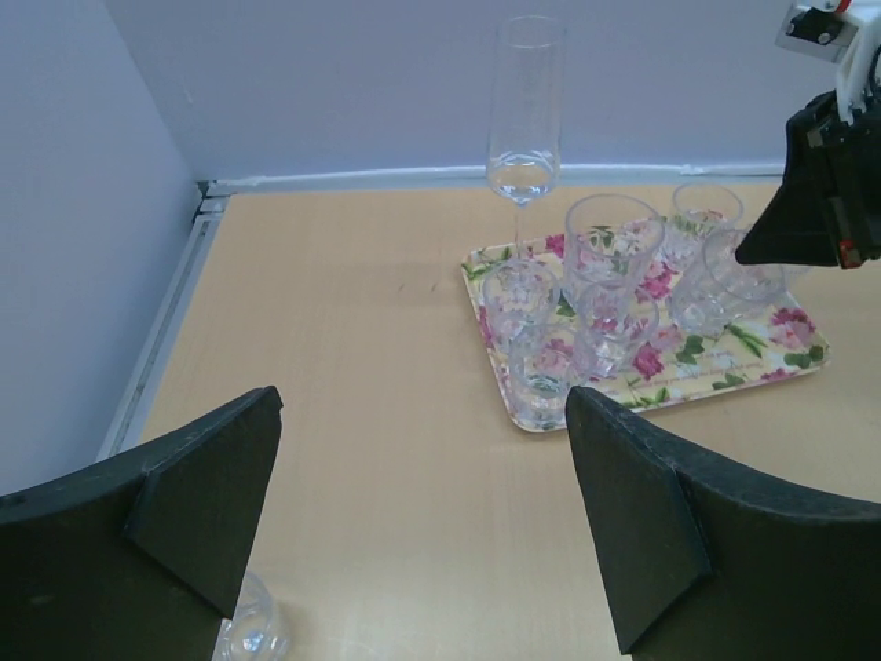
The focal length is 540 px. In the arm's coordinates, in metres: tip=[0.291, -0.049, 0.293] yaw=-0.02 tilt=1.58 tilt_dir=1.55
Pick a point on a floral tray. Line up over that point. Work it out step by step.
Floral tray: at (677, 368)
Spot straight below the gripper: (450, 624)
Offset right in the picture ≈ 0.204 m
Offset up in the picture ≈ 0.201 m
Picture right, in the arm's axes = (cos(yaw), sin(yaw)) = (cos(-0.02), sin(-0.02)) = (1.000, -0.020)
Picture up, in the arm's axes = (-sin(yaw), cos(yaw)) = (0.020, 1.000)
Move = offset right × picture right + offset up × picture up = 0.204 × (1.000, -0.020) + 0.201 × (0.020, 1.000) = (0.208, 0.197) m
Target = tip + move = (0.291, -0.049) + (0.208, 0.197) = (0.499, 0.148) m
Length of the move = √(0.208² + 0.197²) = 0.286 m
Lined up already (within 0.02 m)? 0.286 ≥ 0.02, so no
